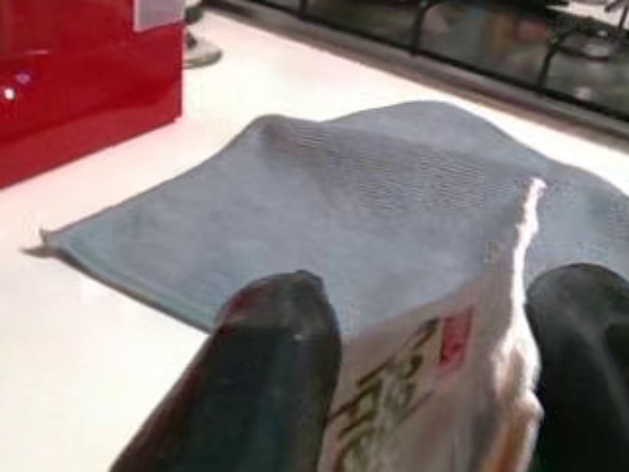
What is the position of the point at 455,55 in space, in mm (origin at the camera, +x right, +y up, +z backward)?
(90, 115, -490)

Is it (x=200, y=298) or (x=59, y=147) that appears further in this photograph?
(x=59, y=147)

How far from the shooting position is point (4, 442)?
214 millimetres

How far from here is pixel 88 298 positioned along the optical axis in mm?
266

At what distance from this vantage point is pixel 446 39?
51.3cm

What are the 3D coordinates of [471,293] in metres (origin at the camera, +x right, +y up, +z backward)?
(0.020, -0.007, -0.099)

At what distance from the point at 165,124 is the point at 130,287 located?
0.131 metres

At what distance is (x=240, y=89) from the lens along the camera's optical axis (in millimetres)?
430

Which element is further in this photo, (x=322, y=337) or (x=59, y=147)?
(x=59, y=147)

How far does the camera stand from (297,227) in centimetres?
31.1

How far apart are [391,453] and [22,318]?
0.191 meters

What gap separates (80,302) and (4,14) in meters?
0.111

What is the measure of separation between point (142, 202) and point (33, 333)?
0.269 feet

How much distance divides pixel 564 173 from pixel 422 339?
284mm

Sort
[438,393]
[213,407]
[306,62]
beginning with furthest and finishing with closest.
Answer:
[306,62] → [438,393] → [213,407]

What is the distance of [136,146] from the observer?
1.183 ft

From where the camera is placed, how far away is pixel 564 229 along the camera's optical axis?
0.996 feet

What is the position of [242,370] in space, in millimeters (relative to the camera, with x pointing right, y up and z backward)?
(-6, -12, -72)

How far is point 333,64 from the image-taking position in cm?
47.9

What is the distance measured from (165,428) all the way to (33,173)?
0.907 ft

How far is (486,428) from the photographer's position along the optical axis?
76 millimetres

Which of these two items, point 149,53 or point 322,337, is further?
point 149,53

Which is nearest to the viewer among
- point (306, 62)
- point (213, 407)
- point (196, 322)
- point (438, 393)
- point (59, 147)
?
point (213, 407)
